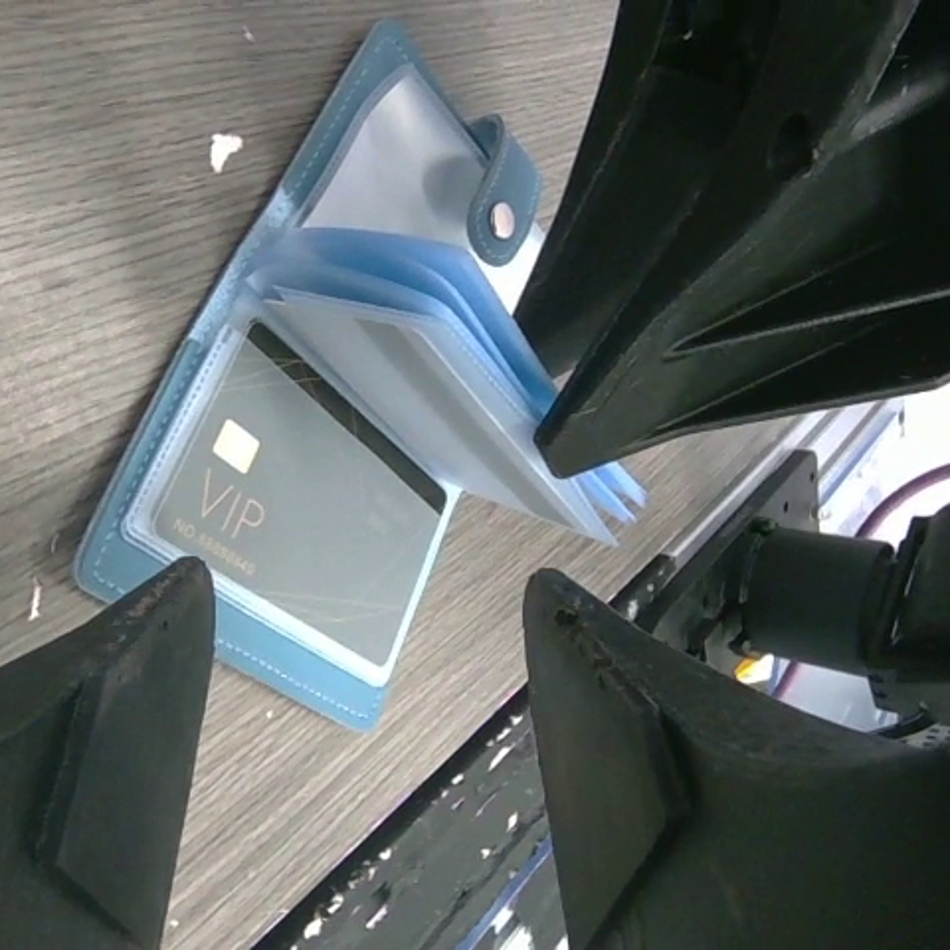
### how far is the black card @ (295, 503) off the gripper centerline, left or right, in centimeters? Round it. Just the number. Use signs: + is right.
-2

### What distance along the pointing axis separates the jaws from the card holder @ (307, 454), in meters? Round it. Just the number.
0.05

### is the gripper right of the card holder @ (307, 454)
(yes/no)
yes

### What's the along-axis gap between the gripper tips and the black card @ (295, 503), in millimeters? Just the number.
44

